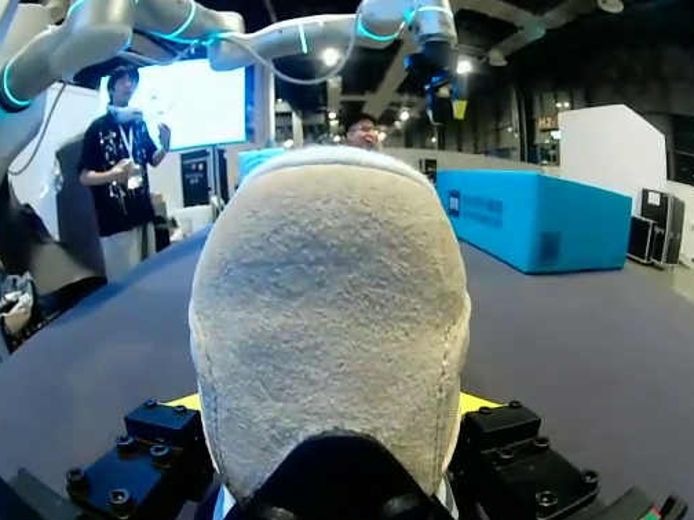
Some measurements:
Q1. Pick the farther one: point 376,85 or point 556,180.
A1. point 376,85

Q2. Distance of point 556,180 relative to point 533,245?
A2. 100 millimetres

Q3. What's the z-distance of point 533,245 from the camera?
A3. 342 millimetres

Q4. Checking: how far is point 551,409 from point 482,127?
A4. 6950 millimetres

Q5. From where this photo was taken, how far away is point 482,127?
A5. 5576 millimetres

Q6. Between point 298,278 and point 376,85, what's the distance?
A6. 6902 millimetres

